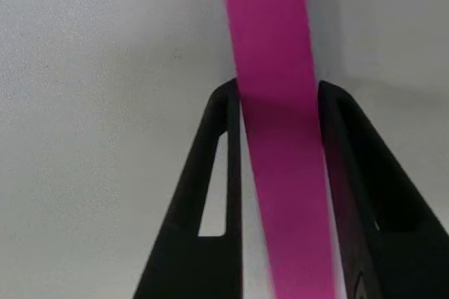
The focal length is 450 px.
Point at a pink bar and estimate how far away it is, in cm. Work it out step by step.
Location: (265, 27)
Endpoints: (242, 107), (316, 96)
Span in the image = √((316 − 242)² + (107 − 96)²) = 75 px
Actual span ≈ 1.9 cm
Distance from the camera = focal length × actual span / span in the image = 450 × 1.9 / 75 = 11.4 cm
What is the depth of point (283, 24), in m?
0.108
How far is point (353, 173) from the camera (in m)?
0.090
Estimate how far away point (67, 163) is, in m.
0.135
